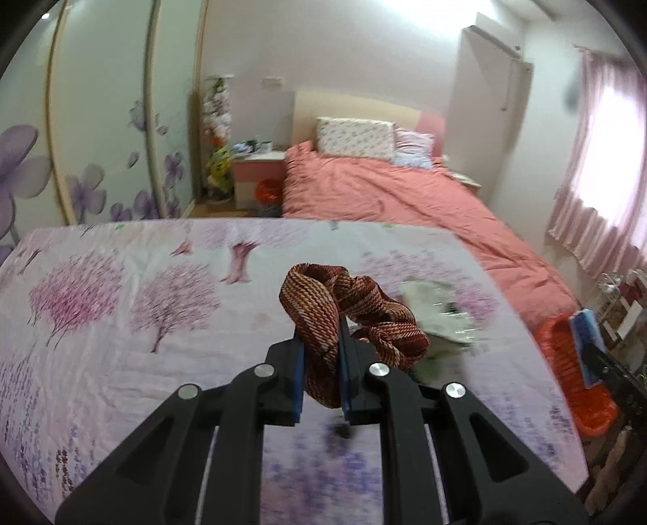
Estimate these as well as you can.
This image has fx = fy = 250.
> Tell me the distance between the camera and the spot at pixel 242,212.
The range from the camera to the spot at pixel 242,212 is 1883 mm.
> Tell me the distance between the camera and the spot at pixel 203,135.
The range from the camera to the spot at pixel 203,135 is 1683 mm.
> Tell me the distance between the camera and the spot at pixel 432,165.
The range from the camera to the spot at pixel 432,165 is 1896 mm.
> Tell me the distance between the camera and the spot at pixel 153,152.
The range from the camera to the spot at pixel 153,152 is 1096 mm.
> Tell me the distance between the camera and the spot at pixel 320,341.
The range from the camera to the spot at pixel 320,341 is 96 mm.
